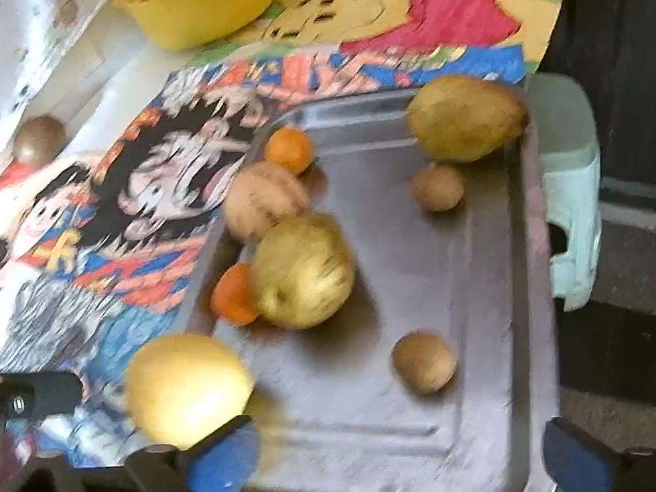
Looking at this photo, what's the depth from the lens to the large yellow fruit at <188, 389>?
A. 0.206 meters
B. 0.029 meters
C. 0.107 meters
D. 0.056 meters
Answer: A
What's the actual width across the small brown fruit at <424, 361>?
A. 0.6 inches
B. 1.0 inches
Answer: B
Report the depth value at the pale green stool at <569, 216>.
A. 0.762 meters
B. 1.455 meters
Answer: A
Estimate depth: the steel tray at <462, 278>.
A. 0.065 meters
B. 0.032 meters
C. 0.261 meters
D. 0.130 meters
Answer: C
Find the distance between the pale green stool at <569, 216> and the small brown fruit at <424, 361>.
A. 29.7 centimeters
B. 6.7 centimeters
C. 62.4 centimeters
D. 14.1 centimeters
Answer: C
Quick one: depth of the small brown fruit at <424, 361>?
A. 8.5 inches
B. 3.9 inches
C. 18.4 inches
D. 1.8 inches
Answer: A
